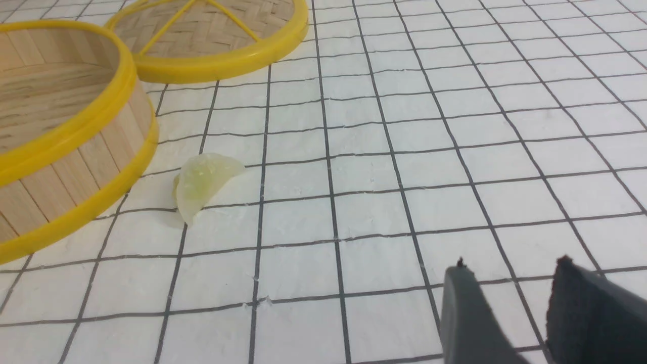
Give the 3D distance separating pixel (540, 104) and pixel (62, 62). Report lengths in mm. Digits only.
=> 412
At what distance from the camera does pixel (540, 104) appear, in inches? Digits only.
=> 14.6
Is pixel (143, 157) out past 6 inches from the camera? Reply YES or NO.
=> YES
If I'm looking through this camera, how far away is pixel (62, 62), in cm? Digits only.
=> 41.0
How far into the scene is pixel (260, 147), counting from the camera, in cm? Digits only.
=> 35.0
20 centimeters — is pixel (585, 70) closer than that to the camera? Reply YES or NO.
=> NO
